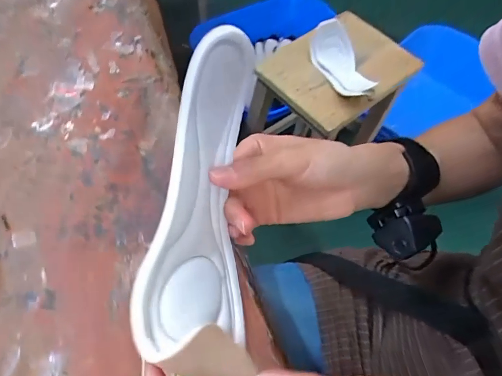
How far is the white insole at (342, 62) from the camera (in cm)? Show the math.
Edges: (321, 22), (364, 95)
Physical span ≈ 18.6 cm
Span in the image = √((364 - 321)² + (95 - 22)²) = 85 px
Focal length ≈ 350 px
Depth = focal length · physical span / span in the image = 350 · 18.6 / 85 = 76.6 cm
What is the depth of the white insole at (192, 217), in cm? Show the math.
Edges: (197, 46), (184, 349)
Physical span ≈ 18.4 cm
Span in the image = √((197 - 184)² + (349 - 46)²) = 303 px
Depth = focal length · physical span / span in the image = 350 · 18.4 / 303 = 21.3 cm
